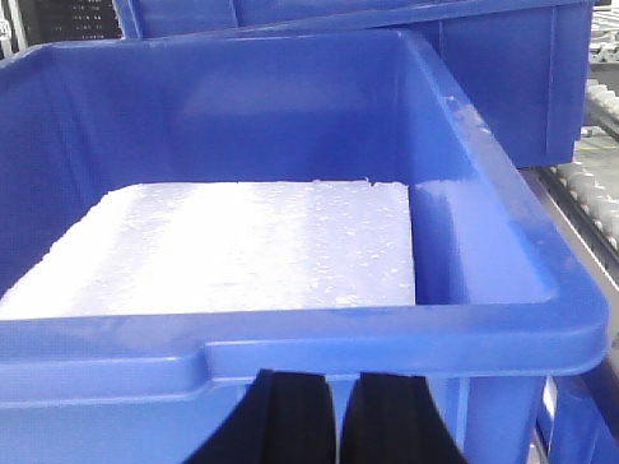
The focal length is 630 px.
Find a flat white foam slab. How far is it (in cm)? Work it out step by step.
Position in the image: (223, 249)
Edges: (47, 252), (412, 239)
Size in pixels = √((412 − 47)² + (252 − 239)²) = 365 px
True size ≈ 23.6 cm
Depth = focal length × true size ÷ size in pixels = 630 × 23.6 ÷ 365 = 40.7 cm
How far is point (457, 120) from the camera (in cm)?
32.6
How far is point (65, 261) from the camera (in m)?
0.40
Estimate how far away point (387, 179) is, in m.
0.61
